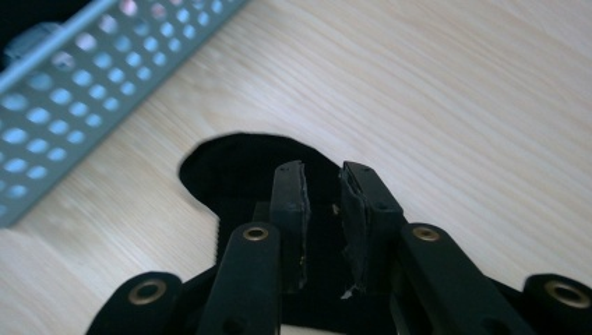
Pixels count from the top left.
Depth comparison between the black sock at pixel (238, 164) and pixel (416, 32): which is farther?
pixel (416, 32)
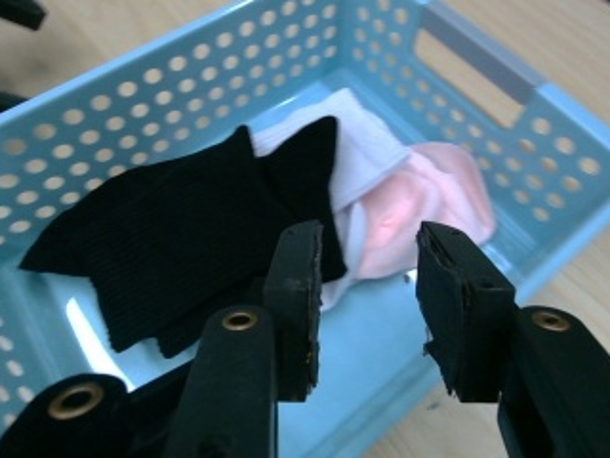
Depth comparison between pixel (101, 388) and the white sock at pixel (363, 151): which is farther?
white sock at pixel (363, 151)
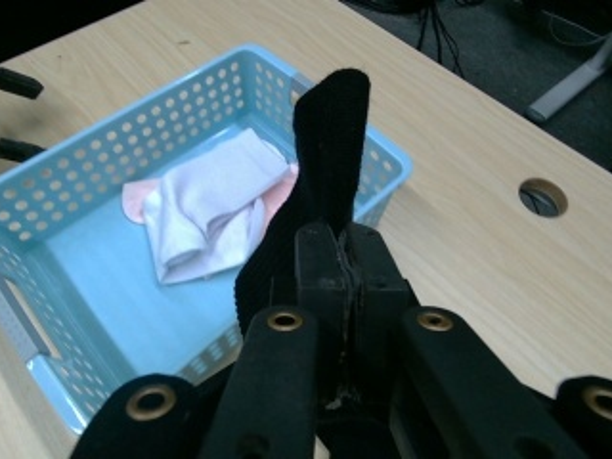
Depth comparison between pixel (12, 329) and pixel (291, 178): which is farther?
pixel (291, 178)
